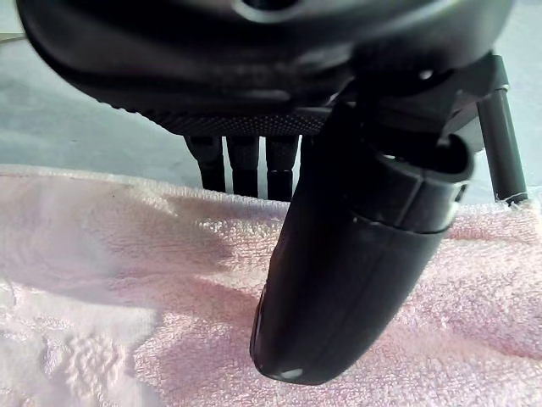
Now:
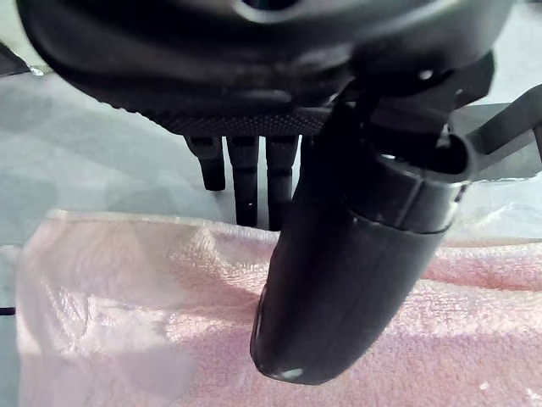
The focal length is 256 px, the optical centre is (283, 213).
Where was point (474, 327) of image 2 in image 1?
hidden
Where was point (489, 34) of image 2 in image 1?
on the gripper
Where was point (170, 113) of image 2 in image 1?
on the gripper
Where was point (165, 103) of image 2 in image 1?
on the gripper
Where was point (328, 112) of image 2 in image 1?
on the gripper
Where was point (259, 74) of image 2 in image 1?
on the gripper
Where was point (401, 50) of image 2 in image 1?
on the gripper
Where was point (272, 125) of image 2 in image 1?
on the gripper
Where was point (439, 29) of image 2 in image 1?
on the gripper
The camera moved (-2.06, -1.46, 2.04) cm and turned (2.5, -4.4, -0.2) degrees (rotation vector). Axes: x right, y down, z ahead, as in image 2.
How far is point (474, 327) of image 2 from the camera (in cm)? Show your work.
Same point in image 1: hidden, so can't triangulate
Estimated depth ≈ 10.5 cm
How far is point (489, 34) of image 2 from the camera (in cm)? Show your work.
Same point in image 1: it moves with the camera, so can't triangulate
Estimated depth ≈ 4.4 cm
